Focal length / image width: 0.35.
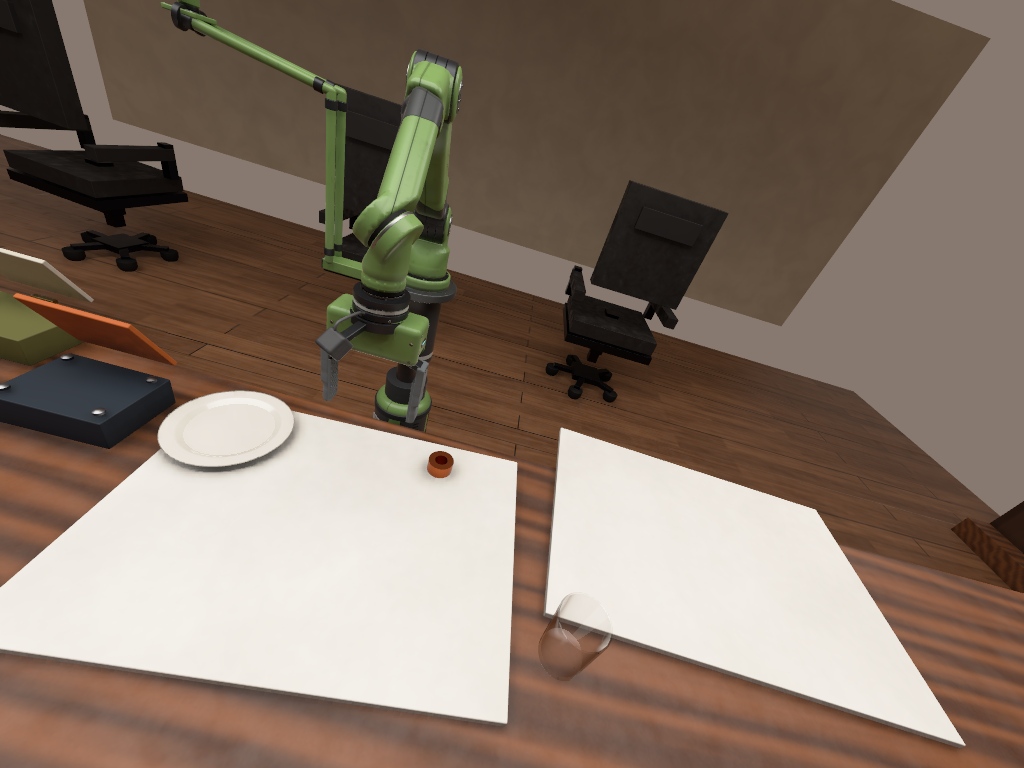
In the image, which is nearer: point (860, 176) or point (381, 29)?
point (381, 29)

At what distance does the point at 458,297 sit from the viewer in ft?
10.734

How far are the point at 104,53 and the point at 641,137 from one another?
630.0 centimetres

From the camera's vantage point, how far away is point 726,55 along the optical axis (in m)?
4.031

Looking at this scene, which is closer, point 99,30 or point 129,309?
point 129,309

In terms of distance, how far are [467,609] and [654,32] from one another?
5.446 metres

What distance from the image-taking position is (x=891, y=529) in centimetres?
224.7

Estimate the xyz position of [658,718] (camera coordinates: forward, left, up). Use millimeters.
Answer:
(479, -181, -412)

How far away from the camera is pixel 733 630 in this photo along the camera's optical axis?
1.935ft

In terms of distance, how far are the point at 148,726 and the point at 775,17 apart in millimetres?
6040

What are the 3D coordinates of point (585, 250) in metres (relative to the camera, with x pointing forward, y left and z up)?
(5.200, -0.985, 1.788)

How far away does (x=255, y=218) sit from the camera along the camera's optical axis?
11.412ft

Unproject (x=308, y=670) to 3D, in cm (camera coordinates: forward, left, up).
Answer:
(41.6, 21.8, -30.7)

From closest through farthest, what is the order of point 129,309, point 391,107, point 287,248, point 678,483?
point 678,483, point 391,107, point 129,309, point 287,248

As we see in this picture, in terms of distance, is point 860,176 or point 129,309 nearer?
point 129,309

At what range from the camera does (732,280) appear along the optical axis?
5.237m

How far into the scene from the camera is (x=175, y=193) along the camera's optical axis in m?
2.333

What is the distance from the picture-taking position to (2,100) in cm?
179.5

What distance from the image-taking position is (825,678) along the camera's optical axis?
56.7 centimetres

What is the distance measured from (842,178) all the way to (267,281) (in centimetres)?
605.2

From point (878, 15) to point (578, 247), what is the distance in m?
3.502

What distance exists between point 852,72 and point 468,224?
4.396m

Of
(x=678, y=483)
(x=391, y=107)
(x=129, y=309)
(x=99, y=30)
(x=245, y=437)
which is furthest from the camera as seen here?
(x=99, y=30)
